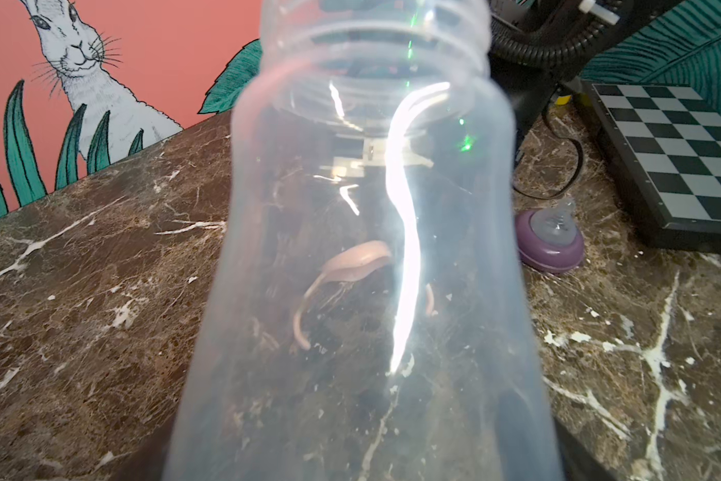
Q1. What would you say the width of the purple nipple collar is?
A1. 5.9 centimetres.

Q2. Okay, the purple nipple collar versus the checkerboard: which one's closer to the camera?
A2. The purple nipple collar.

